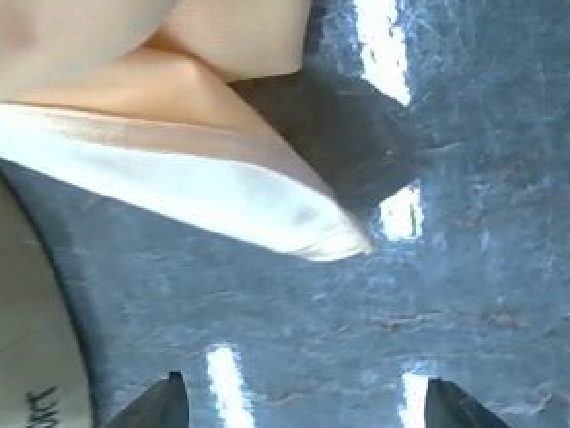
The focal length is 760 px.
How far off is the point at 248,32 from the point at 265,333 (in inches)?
3.91

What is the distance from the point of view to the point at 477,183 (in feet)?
0.606

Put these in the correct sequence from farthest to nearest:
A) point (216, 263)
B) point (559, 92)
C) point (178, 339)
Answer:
point (178, 339) > point (216, 263) > point (559, 92)

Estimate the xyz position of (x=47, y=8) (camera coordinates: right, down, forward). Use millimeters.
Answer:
(-44, -38, 147)

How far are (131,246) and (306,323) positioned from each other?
63mm

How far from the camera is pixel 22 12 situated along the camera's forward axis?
0.148m

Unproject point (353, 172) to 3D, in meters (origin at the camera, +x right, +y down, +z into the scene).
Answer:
(0.018, -0.010, 0.199)

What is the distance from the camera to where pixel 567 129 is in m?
0.169

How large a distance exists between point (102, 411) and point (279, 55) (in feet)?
0.590

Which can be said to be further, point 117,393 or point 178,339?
point 117,393

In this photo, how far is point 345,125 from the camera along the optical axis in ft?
0.634

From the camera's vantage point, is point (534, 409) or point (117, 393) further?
point (117, 393)

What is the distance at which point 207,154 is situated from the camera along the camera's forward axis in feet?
0.583

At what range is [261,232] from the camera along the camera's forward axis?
191mm

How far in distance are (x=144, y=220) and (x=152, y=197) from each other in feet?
0.135

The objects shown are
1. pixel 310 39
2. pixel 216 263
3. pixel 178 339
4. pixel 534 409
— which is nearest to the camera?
pixel 310 39

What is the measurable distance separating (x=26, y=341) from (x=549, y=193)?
17.4cm

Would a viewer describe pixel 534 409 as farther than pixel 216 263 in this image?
No

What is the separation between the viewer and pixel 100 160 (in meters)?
0.199

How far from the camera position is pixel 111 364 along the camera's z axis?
0.282 metres

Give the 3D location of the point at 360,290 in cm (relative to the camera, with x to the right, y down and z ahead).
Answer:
(2.2, 2.2, 21.5)

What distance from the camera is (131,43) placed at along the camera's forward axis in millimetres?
152

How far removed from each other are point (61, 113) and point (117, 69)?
2.2 cm
